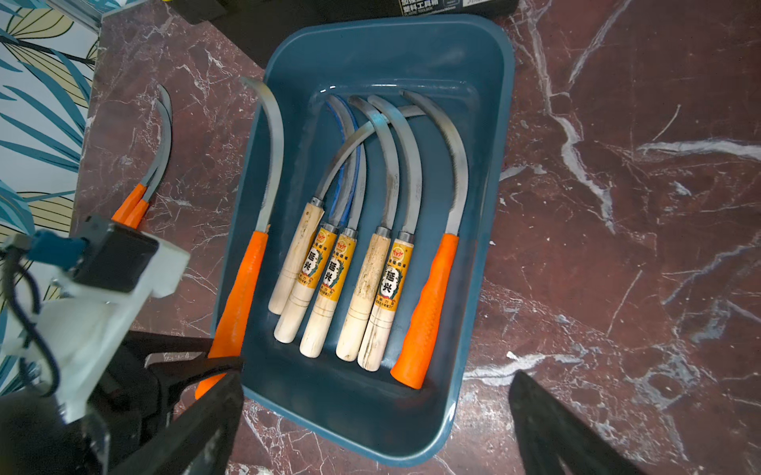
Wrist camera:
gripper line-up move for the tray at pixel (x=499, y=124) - 10 cm right; 7 cm up
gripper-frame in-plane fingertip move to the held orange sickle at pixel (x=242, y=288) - 12 cm left; 6 cm down
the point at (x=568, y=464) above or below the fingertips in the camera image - below
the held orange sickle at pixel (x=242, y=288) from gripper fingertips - 18 cm
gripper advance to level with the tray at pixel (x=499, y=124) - 16 cm
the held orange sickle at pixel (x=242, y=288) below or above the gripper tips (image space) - above
